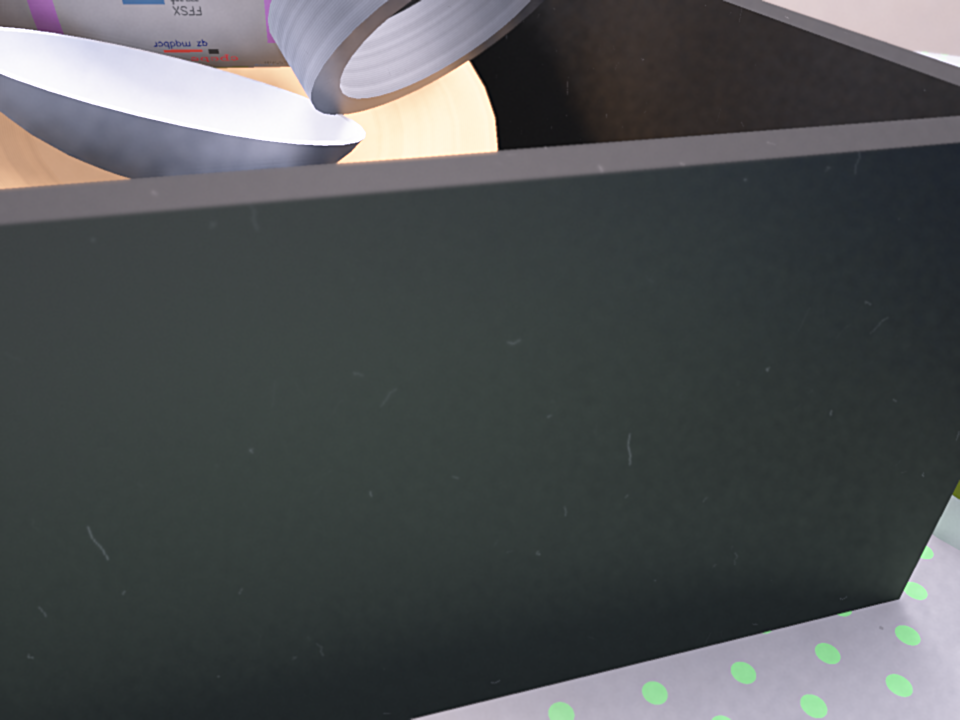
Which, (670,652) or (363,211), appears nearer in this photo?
(363,211)

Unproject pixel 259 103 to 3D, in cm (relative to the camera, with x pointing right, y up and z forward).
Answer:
(-7.8, 9.0, 27.4)

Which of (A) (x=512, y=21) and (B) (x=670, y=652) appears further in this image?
(A) (x=512, y=21)

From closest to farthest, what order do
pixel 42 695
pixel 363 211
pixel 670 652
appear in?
pixel 363 211 → pixel 42 695 → pixel 670 652

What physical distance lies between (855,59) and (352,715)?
0.177 metres

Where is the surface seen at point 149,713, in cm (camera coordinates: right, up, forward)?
(-6.1, -6.5, 14.3)

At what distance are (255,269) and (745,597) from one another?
0.134 metres

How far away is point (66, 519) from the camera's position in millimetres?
114

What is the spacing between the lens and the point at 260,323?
0.105 metres

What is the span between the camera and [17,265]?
9.2 centimetres

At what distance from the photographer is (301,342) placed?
10.8 cm

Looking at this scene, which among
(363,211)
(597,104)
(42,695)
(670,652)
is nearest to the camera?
(363,211)

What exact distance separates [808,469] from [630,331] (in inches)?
2.34

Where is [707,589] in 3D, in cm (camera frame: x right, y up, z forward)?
(5.0, -5.0, 17.0)

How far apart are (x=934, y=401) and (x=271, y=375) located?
128 mm

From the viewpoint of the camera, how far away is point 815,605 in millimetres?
186

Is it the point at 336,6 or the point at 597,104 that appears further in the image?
the point at 597,104

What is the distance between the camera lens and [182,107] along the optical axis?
0.268m

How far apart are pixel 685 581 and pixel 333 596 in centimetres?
7.5

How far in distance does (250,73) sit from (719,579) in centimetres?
28.1

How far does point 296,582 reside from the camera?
5.28 inches

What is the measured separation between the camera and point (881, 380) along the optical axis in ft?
0.480

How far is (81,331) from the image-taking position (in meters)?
0.099
